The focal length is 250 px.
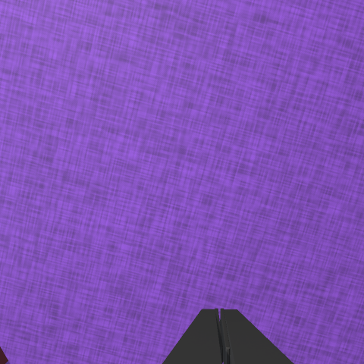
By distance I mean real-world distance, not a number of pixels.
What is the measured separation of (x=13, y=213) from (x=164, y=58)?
0.115 metres

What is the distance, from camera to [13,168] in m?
0.141

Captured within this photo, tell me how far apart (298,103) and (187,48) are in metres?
0.063

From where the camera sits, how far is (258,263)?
0.443 feet

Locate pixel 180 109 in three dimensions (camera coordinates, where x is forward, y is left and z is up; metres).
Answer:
(0.130, 0.001, 0.037)

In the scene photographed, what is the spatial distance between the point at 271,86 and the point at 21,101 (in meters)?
0.129

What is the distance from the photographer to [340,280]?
0.433 ft

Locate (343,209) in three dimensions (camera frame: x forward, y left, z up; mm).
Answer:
(128, -86, -15)

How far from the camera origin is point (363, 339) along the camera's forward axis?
0.440ft

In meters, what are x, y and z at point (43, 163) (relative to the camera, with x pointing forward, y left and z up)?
(0.139, 0.072, 0.010)

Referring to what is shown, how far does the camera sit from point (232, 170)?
0.430ft

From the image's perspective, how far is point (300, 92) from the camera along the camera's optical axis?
12.4cm

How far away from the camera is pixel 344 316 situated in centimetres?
13.4

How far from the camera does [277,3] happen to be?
0.398 ft

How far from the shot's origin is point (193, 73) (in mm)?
128

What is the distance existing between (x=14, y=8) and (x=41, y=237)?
117 mm

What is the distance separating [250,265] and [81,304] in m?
0.096

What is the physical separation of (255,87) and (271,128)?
0.074 ft
